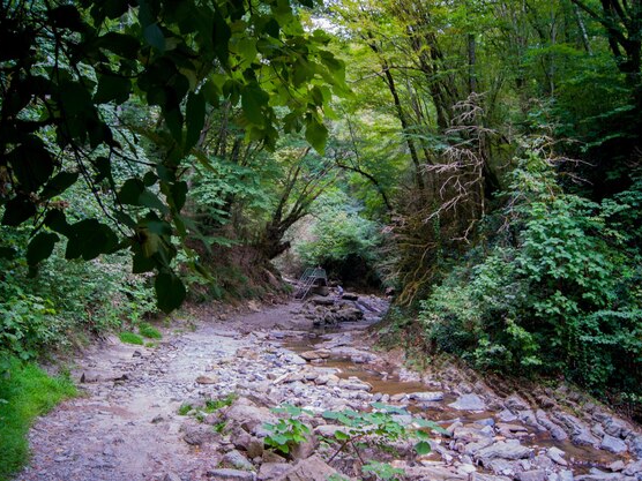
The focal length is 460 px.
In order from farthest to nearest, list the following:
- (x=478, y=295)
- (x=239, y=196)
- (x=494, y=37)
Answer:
(x=239, y=196) > (x=494, y=37) > (x=478, y=295)

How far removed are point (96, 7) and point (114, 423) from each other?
446 centimetres

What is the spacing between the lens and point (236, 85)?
1171mm

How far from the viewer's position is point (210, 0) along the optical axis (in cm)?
112

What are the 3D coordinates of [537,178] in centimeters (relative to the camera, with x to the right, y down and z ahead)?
(355, -102, 750)

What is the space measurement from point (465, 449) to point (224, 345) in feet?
21.5

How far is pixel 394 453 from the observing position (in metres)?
4.14

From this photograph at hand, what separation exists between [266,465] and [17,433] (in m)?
2.00

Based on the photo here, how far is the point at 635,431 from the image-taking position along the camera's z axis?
5512 millimetres

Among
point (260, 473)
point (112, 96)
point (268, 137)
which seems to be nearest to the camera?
point (112, 96)

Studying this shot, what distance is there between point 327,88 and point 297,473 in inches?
105

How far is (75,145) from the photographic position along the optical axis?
1073mm

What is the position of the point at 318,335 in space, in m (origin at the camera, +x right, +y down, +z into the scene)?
(-0.08, 2.71, 13.30)

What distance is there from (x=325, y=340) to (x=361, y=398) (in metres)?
5.32

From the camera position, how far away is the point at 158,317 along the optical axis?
11540mm

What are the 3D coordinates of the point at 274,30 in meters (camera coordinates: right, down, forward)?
(-0.11, -0.50, 1.11)

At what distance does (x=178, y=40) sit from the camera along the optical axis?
90 centimetres

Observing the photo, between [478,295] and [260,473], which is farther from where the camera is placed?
[478,295]

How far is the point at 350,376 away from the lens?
8409 millimetres

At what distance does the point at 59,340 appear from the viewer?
6260 mm

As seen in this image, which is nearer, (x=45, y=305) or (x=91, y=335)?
(x=45, y=305)

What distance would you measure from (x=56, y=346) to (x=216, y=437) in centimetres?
339

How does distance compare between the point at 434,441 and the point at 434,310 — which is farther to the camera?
the point at 434,310
